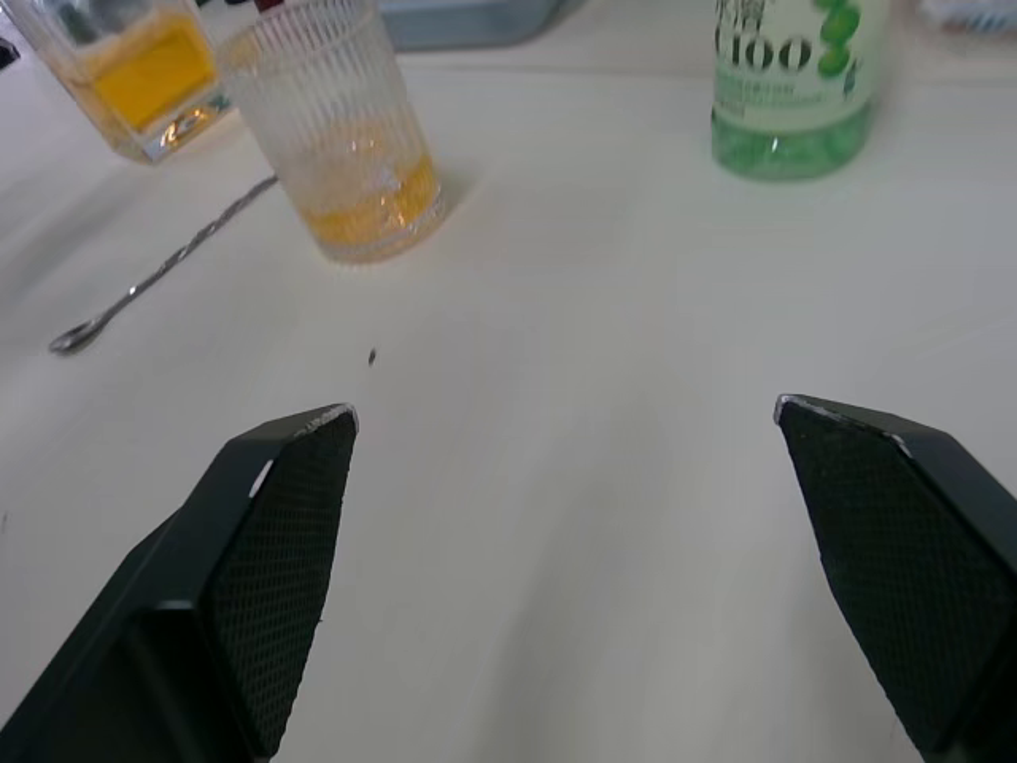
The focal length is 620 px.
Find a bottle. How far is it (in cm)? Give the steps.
Position in the image: (796, 75)
Endpoints: (715, 89), (876, 89)
Size in the image = 876 − 715 = 161 px
Actual size ≈ 6.2 cm
Distance from the camera = focal length × actual size ÷ size in the image = 620 × 6.2 ÷ 161 = 23.9 cm
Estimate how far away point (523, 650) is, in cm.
15.9
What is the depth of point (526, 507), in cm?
18.5
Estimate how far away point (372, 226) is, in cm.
27.6
